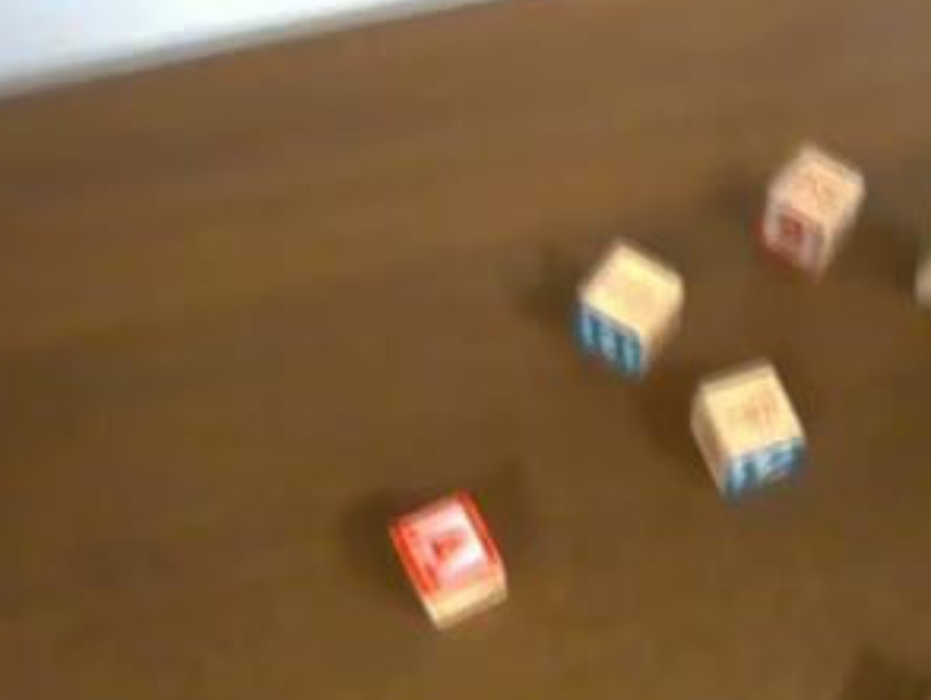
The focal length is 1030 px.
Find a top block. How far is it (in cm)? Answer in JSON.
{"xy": [815, 185], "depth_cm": 41.7}
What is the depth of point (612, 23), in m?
0.499
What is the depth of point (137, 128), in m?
0.478
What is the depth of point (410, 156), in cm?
46.7
